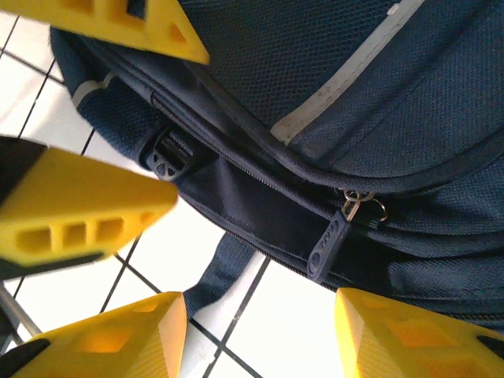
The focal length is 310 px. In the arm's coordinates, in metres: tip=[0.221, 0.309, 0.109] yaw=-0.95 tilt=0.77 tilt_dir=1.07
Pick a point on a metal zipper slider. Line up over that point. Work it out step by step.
Metal zipper slider: at (323, 256)
Spot straight below the gripper: (324, 283)
Error right in the picture: about 0.014 m
Error up in the picture: about 0.015 m
Picture right, in the arm's axes = (cos(yaw), sin(yaw)) = (cos(-0.95), sin(-0.95)) = (0.582, -0.813)
Picture up, in the arm's axes = (-sin(yaw), cos(yaw)) = (0.813, 0.582)
Move = error right * picture right + error up * picture up = 0.014 * (0.582, -0.813) + 0.015 * (0.813, 0.582) = (0.020, -0.003) m
Target = tip + move = (0.221, 0.309) + (0.020, -0.003) = (0.241, 0.306) m
Distance to move = sqrt(0.020^2 + (-0.003)^2) = 0.02022 m
Lined up before moving (within 0.02 m)? 0.02022 >= 0.02, so no
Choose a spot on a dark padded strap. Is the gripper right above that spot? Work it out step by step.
Dark padded strap: at (233, 253)
Spot straight below the gripper: (324, 283)
Error right in the picture: about -0.057 m
Error up in the picture: about 0.018 m
Picture right, in the arm's axes = (cos(yaw), sin(yaw)) = (cos(-0.95), sin(-0.95)) = (0.582, -0.813)
Picture up, in the arm's axes = (-sin(yaw), cos(yaw)) = (0.813, 0.582)
Move = error right * picture right + error up * picture up = -0.057 * (0.582, -0.813) + 0.018 * (0.813, 0.582) = (-0.019, 0.057) m
Target = tip + move = (0.221, 0.309) + (-0.019, 0.057) = (0.202, 0.366) m
Distance to move = sqrt((-0.019)^2 + 0.057^2) = 0.060 m
Lined up (within 0.02 m)? 0.060 >= 0.02, so no
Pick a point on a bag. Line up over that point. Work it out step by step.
Bag: at (324, 104)
Spot straight below the gripper: (324, 283)
Error right in the picture: about 0.022 m
Error up in the picture: about 0.067 m
Picture right, in the arm's axes = (cos(yaw), sin(yaw)) = (cos(-0.95), sin(-0.95)) = (0.582, -0.813)
Picture up, in the arm's axes = (-sin(yaw), cos(yaw)) = (0.813, 0.582)
Move = error right * picture right + error up * picture up = 0.022 * (0.582, -0.813) + 0.067 * (0.813, 0.582) = (0.067, 0.021) m
Target = tip + move = (0.221, 0.309) + (0.067, 0.021) = (0.288, 0.330) m
Distance to move = sqrt(0.067^2 + 0.021^2) = 0.070 m
Lined up before moving (within 0.02 m)? 0.070 >= 0.02, so no
